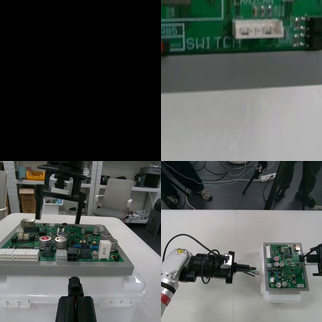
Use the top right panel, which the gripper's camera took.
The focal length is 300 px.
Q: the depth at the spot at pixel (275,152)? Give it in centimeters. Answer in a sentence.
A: That's 25.6cm.
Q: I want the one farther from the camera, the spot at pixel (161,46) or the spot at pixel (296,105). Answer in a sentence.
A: The spot at pixel (296,105) lies farther out.
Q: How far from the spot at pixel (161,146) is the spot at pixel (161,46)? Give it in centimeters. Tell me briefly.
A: Best guess: 18.2cm.
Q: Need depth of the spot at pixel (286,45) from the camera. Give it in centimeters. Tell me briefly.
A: Around 8.3cm.
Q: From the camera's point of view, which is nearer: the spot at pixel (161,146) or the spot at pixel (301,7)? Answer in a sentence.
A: It looks like the spot at pixel (301,7) is nearer.
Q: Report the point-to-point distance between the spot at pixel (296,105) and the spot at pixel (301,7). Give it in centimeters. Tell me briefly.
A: Around 17.1cm, point to point.
